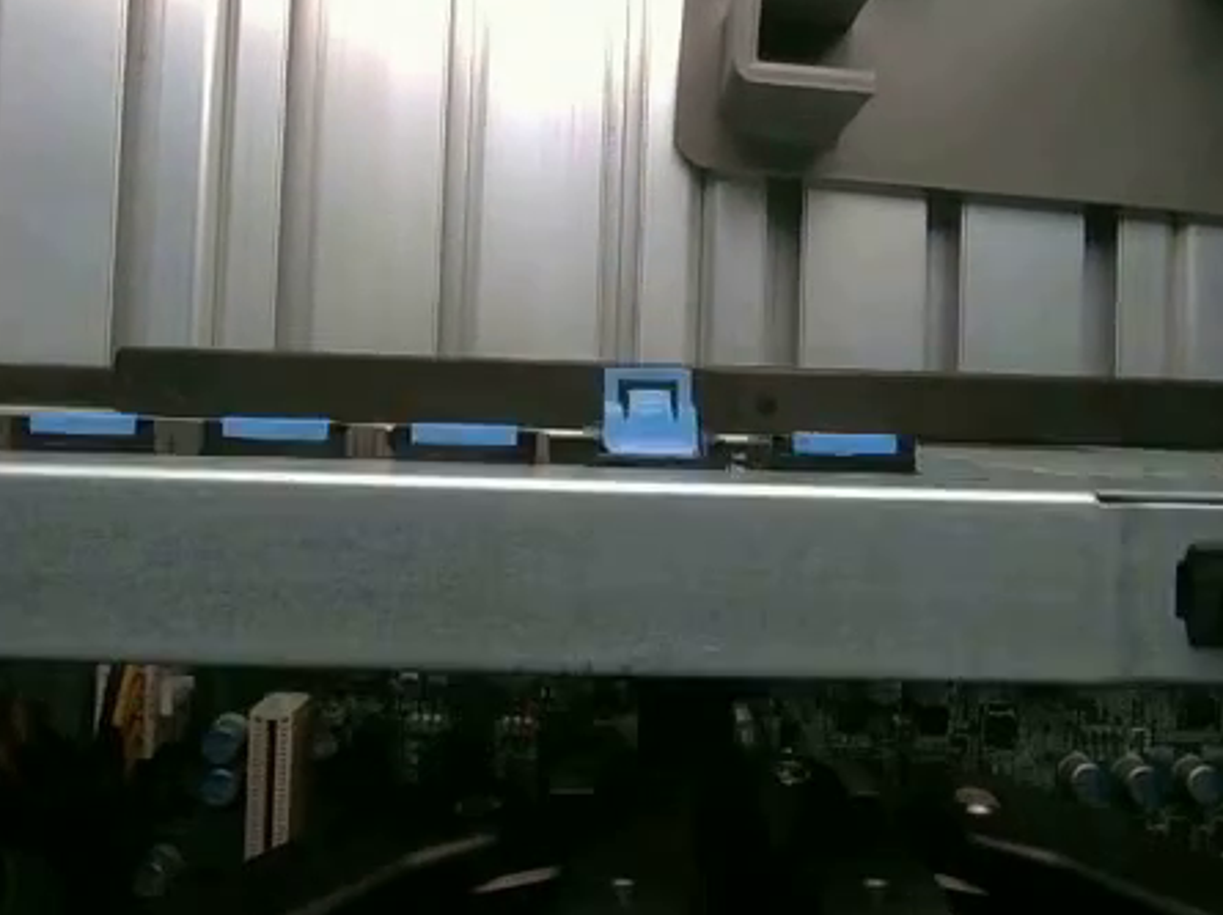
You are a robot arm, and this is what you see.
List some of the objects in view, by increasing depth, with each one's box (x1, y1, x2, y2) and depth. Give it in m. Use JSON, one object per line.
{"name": "blue plastic clip", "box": [27, 412, 140, 437], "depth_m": 0.112}
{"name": "blue plastic clip", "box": [220, 415, 330, 442], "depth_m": 0.115}
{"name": "blue plastic clip", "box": [409, 423, 519, 448], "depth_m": 0.116}
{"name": "blue plastic clip", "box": [792, 431, 901, 459], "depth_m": 0.116}
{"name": "blue plastic clip", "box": [602, 368, 701, 459], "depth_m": 0.130}

